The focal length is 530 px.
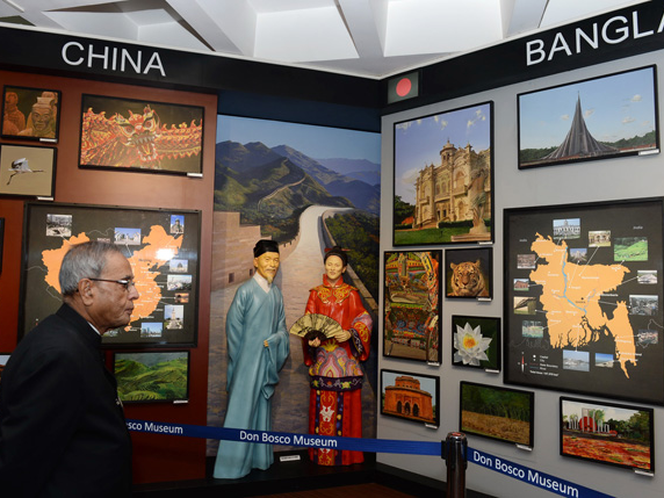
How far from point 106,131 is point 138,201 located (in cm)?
69

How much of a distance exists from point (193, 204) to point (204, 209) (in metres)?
0.12

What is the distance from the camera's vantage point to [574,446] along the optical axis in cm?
407

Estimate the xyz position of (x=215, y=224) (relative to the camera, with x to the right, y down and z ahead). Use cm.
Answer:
(-125, -26, 564)

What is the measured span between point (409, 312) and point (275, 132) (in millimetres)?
2538

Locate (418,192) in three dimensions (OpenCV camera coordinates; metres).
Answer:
(0.86, -0.56, 5.24)

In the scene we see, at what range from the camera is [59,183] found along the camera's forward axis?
4695mm

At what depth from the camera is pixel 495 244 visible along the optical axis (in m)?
4.65

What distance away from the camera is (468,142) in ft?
16.1

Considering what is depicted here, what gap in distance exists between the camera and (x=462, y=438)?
3.04 m

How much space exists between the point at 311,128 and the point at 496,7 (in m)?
2.35

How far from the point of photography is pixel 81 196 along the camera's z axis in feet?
15.5

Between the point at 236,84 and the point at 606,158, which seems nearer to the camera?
the point at 606,158

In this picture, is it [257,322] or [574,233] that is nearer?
[574,233]

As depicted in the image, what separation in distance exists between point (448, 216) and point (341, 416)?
85.6 inches

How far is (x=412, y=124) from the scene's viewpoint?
5.35 m

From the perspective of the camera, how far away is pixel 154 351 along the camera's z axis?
4824 millimetres

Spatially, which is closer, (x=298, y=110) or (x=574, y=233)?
(x=574, y=233)

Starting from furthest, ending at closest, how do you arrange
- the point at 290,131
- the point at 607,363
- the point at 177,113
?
the point at 290,131 → the point at 177,113 → the point at 607,363

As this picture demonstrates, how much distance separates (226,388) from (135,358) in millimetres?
893

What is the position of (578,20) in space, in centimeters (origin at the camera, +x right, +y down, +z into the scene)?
(192, -178, 412)

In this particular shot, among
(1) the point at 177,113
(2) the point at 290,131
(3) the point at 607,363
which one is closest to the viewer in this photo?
(3) the point at 607,363

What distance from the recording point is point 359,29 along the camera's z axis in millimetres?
4723
